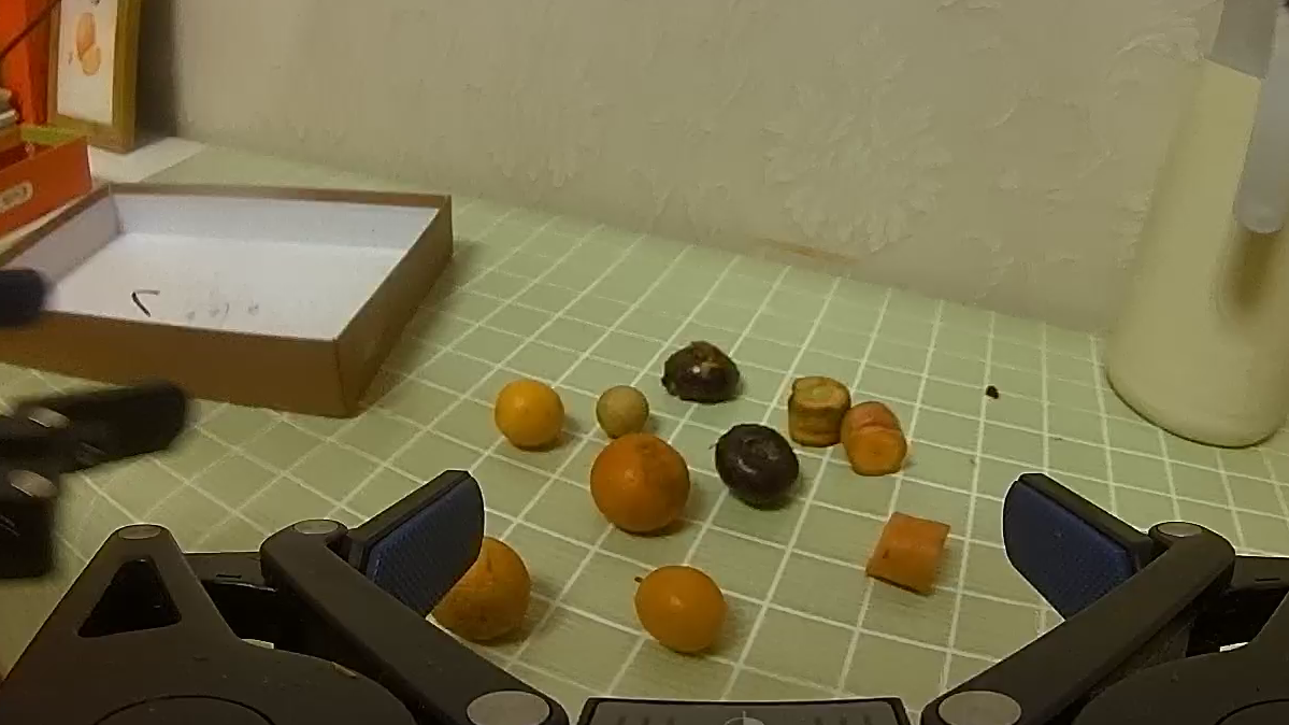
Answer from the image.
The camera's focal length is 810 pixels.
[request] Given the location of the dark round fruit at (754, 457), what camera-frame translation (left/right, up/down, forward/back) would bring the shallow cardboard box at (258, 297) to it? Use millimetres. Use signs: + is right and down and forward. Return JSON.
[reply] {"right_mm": 332, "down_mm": 69, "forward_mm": -115}
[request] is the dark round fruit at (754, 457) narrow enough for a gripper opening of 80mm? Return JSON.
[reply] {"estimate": true}
